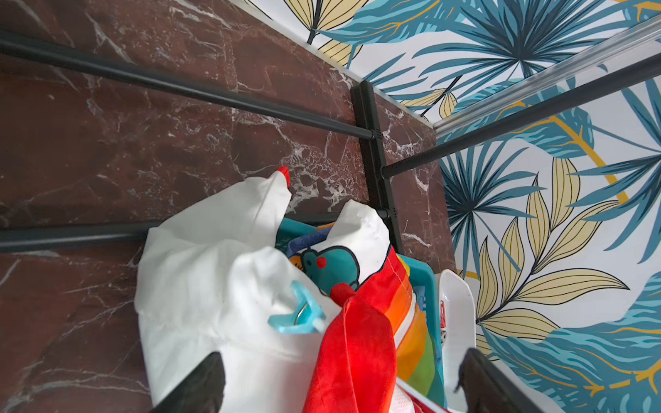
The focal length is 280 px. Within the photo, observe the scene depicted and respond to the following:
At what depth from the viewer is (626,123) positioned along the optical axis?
58.9 centimetres

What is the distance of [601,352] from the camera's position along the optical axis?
0.579 meters

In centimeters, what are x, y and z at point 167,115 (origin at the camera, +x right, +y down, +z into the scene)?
(-19.6, -10.4, 34.5)

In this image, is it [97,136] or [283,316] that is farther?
[97,136]

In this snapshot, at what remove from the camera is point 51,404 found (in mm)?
239

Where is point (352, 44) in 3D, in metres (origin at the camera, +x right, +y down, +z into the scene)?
(0.049, -0.324, 0.588)

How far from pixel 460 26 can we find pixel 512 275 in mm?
587

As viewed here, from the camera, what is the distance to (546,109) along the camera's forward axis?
0.366 m

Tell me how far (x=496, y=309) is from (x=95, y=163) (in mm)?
882

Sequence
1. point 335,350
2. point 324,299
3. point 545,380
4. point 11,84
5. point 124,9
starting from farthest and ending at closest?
point 545,380 > point 124,9 > point 11,84 > point 324,299 > point 335,350

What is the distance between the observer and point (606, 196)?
1.969 feet

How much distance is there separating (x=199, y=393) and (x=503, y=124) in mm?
464

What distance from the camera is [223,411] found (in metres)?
0.190

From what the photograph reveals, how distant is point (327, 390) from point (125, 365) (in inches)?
8.56

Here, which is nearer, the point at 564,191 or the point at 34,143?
the point at 34,143

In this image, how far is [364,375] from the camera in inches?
7.35

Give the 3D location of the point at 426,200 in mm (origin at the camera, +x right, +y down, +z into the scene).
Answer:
(259, -16, 737)

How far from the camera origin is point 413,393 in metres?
0.239

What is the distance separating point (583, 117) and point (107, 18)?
0.925m

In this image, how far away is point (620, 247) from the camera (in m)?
0.574

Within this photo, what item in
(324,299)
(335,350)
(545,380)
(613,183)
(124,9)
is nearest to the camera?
(335,350)

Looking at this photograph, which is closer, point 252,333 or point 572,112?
point 252,333

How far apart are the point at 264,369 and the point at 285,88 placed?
1.346ft
